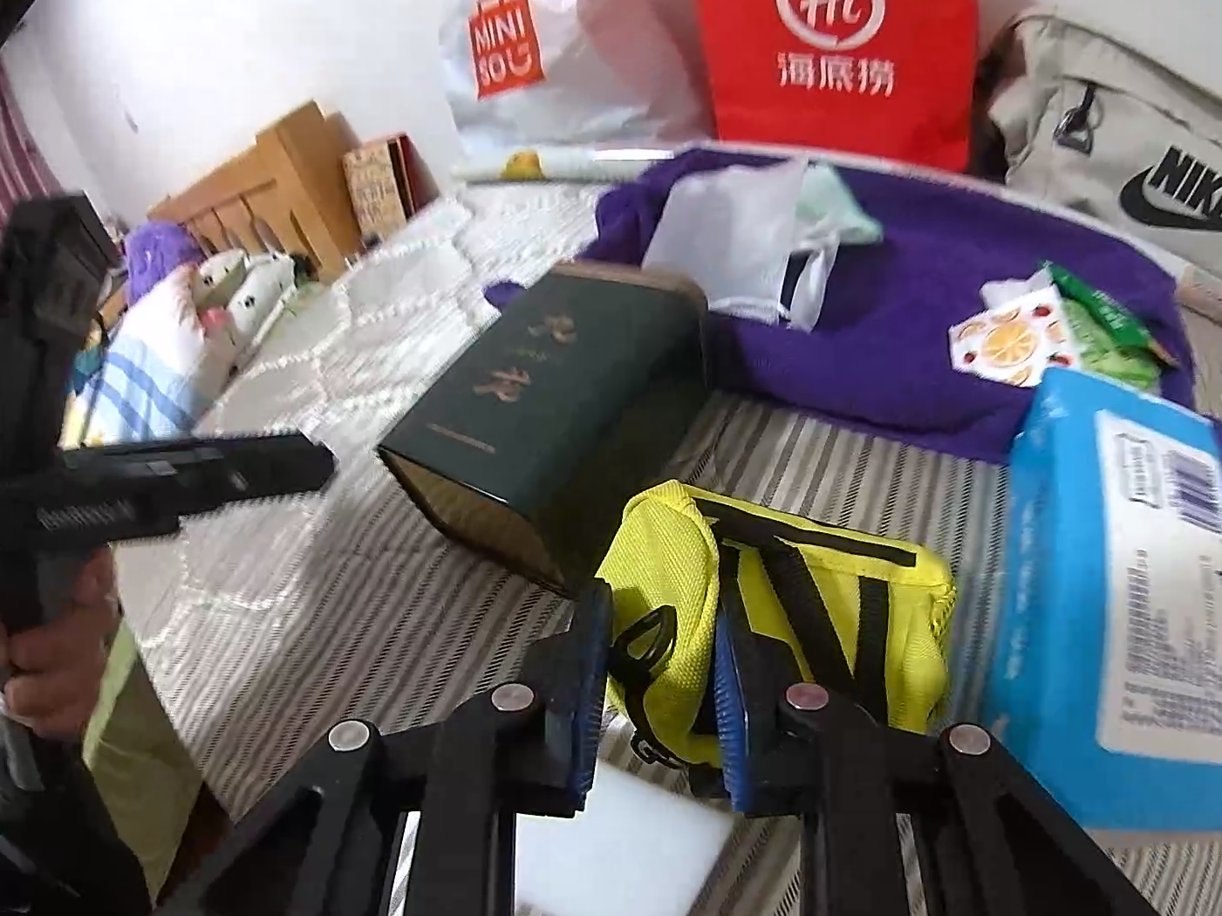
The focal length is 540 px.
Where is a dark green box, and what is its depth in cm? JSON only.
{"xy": [553, 397], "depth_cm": 17.0}
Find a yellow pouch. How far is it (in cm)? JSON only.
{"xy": [780, 589], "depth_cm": 12.8}
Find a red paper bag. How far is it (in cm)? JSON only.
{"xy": [832, 13], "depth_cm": 28.9}
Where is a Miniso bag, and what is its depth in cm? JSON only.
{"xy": [527, 39], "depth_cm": 34.3}
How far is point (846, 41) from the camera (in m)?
0.304
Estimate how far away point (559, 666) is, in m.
0.086
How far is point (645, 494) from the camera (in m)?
0.134
